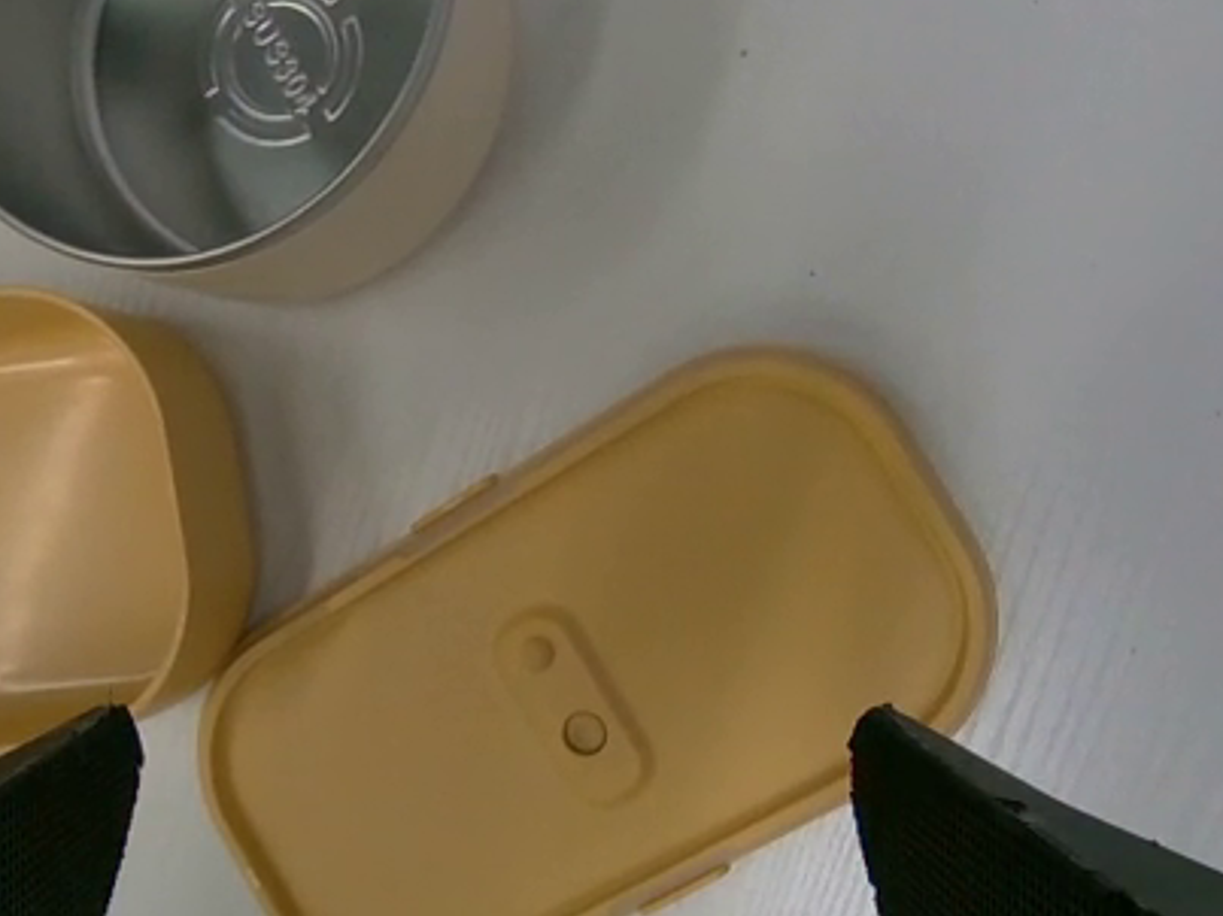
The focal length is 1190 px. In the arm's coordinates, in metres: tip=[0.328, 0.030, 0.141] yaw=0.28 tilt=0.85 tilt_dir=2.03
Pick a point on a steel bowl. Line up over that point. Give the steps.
Steel bowl: pixel (201, 56)
Going straight down, the gripper lands at: (601, 636)
Error right in the image: about -0.095 m
Error up in the image: about 0.134 m
Image right, in the arm's axes = (cos(yaw), sin(yaw)) = (cos(0.28), sin(0.28)) = (0.961, 0.276)
Image up, in the arm's axes = (-sin(yaw), cos(yaw)) = (-0.276, 0.961)
Move = error right * image right + error up * image up = -0.095 * (0.961, 0.276) + 0.134 * (-0.276, 0.961) = (-0.128, 0.103) m
Goal = tip + move = (0.328, 0.030) + (-0.128, 0.103) = (0.200, 0.133) m
Distance to move = sqrt((-0.128)^2 + 0.103^2) = 0.164 m
Lined up already (within 0.02 m)? 0.164 >= 0.02, so no
